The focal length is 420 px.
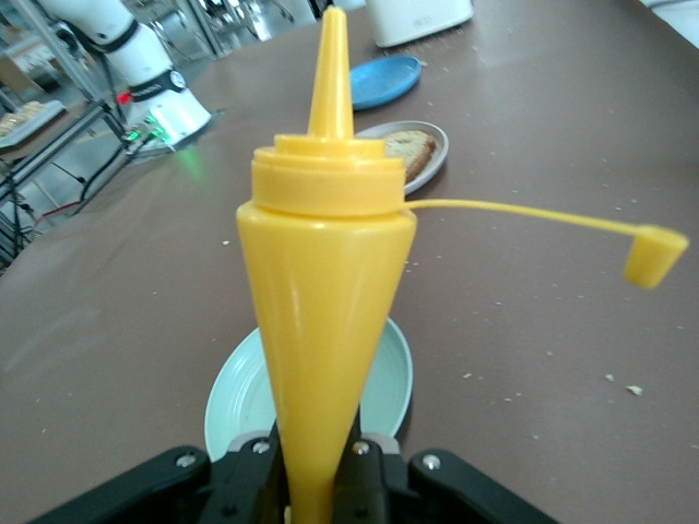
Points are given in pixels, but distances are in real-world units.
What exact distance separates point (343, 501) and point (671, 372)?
0.330 metres

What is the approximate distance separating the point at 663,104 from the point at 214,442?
656 millimetres

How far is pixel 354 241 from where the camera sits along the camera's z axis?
9.0cm

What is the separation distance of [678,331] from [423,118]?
50.4 cm

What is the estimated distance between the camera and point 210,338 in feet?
1.644

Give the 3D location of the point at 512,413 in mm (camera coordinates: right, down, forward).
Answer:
(126, 117, 329)

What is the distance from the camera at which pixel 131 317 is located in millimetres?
581

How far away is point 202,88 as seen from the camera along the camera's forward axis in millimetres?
1311

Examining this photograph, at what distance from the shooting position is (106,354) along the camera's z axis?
1.784 feet

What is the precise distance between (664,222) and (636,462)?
0.803 feet

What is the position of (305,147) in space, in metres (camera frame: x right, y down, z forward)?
(-0.010, -0.025, 0.092)

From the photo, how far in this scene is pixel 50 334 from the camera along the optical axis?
0.614 meters

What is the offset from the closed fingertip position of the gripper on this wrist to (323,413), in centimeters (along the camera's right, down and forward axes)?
(0.4, -2.2, -5.7)

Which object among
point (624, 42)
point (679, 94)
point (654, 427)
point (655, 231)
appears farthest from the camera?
point (624, 42)

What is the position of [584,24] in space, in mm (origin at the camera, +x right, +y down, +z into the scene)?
(428, -441, 770)

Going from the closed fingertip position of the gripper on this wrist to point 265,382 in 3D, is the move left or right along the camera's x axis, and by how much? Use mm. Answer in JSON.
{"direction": "left", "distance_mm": 76}

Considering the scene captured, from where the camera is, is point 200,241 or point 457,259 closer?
point 457,259

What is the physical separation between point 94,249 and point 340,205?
819 millimetres

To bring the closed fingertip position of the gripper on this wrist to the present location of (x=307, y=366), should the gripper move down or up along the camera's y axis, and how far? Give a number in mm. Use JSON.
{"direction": "up", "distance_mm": 35}

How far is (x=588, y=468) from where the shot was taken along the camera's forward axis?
11.30 inches

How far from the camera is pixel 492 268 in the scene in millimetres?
439

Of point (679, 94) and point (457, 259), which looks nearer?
point (457, 259)

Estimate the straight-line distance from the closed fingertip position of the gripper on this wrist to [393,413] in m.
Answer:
0.200

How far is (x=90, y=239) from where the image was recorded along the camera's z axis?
31.43 inches

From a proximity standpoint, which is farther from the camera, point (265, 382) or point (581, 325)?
point (265, 382)

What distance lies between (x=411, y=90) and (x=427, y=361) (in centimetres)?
60.2

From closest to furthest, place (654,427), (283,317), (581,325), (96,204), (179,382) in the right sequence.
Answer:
1. (283,317)
2. (654,427)
3. (581,325)
4. (179,382)
5. (96,204)
